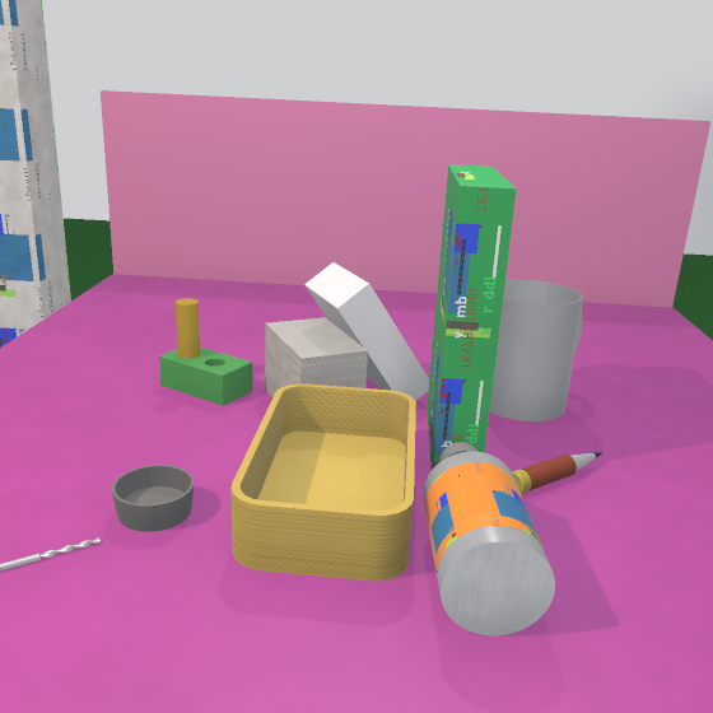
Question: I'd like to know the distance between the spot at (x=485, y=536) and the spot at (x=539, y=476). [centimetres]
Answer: 17.3

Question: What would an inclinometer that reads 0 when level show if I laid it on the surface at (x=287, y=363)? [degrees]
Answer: 90

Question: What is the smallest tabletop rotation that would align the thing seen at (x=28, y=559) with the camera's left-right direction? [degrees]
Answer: 32

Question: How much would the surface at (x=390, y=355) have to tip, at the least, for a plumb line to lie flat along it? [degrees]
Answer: 0

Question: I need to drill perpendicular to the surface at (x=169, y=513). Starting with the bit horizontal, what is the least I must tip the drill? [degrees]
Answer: 6

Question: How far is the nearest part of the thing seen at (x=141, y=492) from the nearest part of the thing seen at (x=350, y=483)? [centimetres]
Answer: 3.6

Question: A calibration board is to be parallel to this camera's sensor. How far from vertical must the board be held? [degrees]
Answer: 21

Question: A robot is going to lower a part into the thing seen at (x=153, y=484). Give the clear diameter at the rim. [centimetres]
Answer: 5.0

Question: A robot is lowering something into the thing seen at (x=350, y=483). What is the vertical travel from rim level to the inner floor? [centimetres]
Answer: 4.2

